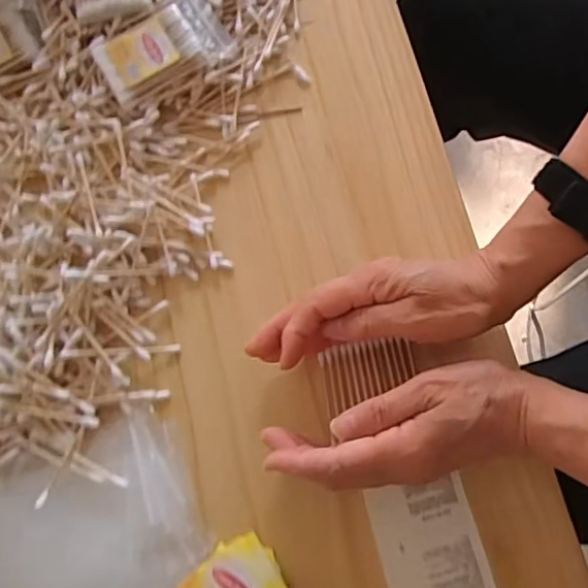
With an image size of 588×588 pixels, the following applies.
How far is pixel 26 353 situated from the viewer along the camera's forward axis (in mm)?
400

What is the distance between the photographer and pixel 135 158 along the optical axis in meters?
0.436

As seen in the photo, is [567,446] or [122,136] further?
[122,136]

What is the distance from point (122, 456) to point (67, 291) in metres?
0.110

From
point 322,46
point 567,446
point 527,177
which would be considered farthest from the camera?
point 527,177

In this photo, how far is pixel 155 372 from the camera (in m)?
0.410

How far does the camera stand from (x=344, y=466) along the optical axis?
320mm

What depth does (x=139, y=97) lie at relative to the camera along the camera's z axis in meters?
0.433

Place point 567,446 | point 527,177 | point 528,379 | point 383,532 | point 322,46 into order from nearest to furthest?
1. point 567,446
2. point 528,379
3. point 383,532
4. point 322,46
5. point 527,177

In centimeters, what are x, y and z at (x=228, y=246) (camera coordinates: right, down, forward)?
(-4.3, -3.4, 41.9)

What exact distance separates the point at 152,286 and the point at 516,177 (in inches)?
26.98

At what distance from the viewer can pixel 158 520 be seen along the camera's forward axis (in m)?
0.376

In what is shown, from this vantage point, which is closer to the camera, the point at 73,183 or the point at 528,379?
the point at 528,379

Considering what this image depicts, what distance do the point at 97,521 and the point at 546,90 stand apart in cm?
51.1

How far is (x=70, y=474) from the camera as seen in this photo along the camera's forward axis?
1.253 ft

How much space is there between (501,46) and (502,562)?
1.431ft

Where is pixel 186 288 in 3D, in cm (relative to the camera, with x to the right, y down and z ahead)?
(-7.1, -0.5, 41.7)

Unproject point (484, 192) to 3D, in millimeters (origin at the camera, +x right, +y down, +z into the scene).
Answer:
(312, -167, 923)

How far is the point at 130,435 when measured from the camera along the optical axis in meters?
0.389

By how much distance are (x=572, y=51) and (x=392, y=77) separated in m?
0.195

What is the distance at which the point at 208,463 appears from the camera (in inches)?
15.45

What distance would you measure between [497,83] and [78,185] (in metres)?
0.391

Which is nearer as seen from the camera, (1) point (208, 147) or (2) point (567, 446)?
(2) point (567, 446)
